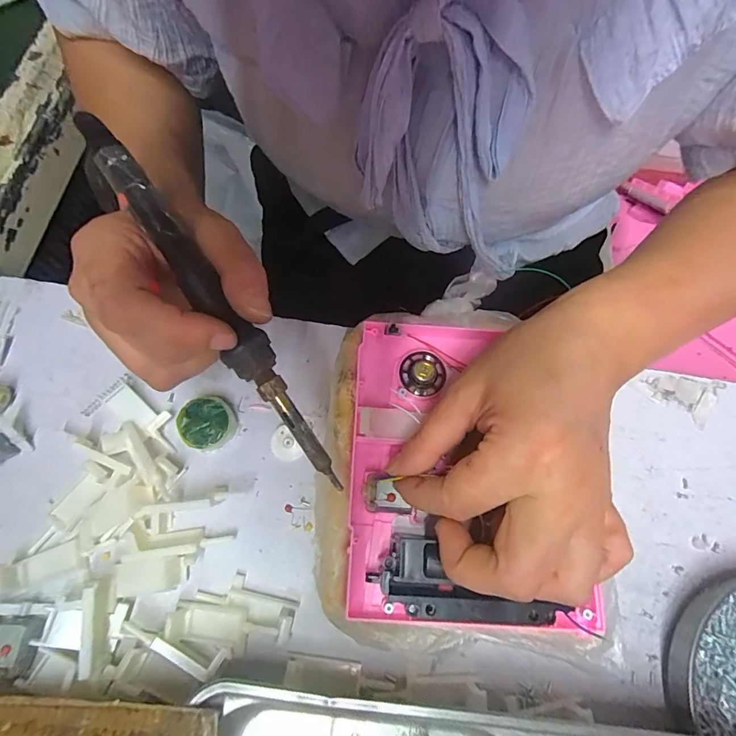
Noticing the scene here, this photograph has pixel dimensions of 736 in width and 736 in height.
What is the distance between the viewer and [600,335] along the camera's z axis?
0.635ft

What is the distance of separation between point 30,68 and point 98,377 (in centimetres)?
29.2

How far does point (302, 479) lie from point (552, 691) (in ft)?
0.610

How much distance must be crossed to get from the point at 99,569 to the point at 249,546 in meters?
0.086

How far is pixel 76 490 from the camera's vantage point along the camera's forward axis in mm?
255

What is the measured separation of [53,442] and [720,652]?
1.389ft

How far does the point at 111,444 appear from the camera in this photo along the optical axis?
255 mm

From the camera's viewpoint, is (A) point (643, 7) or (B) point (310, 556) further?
(B) point (310, 556)

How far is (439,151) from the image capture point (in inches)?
9.00

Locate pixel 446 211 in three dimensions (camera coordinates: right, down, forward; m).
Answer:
(0.050, -0.100, 0.266)

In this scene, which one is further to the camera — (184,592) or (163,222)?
(184,592)

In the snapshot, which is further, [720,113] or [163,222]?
[720,113]

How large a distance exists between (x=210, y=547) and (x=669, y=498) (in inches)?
11.69

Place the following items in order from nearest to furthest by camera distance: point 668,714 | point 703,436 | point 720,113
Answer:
point 720,113
point 668,714
point 703,436

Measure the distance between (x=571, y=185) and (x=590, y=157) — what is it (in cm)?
1.9

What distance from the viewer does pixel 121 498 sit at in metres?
0.243

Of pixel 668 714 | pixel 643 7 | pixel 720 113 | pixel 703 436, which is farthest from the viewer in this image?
pixel 703 436

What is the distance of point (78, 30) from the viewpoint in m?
0.276

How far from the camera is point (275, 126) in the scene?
0.811ft

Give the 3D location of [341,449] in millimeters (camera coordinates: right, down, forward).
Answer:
(-15, 46, 236)

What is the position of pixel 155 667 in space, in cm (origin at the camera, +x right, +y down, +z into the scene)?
(-11.5, 16.2, 22.5)

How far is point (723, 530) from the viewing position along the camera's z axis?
0.266 meters

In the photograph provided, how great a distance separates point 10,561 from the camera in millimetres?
245
